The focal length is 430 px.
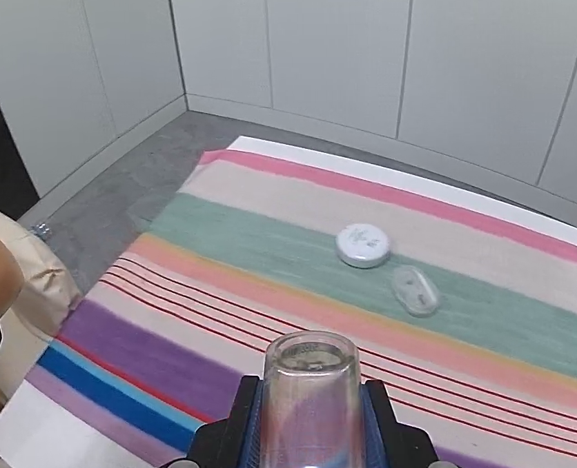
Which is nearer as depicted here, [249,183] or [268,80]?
[249,183]

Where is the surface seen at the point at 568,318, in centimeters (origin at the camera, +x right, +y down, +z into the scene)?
(30.3, 8.3, 38.3)

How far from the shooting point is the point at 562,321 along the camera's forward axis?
38.1 centimetres

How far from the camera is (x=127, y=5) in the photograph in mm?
1259

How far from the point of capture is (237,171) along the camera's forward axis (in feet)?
1.920

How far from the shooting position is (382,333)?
0.387 metres

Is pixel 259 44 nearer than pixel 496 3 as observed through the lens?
No

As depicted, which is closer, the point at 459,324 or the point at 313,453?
the point at 313,453

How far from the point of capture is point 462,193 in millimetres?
535

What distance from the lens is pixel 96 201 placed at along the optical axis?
4.360ft

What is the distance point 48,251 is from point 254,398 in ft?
1.335

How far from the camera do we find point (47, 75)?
1109mm

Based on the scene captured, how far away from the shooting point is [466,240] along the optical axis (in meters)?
0.471

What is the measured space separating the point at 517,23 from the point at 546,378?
0.954 m

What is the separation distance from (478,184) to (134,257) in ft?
3.736

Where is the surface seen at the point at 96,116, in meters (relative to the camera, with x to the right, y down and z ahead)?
(-0.665, -0.422, 1.346)

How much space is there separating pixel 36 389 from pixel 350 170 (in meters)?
0.469

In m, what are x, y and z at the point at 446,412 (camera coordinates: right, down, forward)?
(0.136, 0.151, 0.324)

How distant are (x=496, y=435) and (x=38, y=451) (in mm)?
414

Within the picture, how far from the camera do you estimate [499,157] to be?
117.1 centimetres

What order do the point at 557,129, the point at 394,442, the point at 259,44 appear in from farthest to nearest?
the point at 259,44 > the point at 557,129 > the point at 394,442

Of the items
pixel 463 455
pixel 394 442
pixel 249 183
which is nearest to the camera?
pixel 394 442

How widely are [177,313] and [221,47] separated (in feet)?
4.256
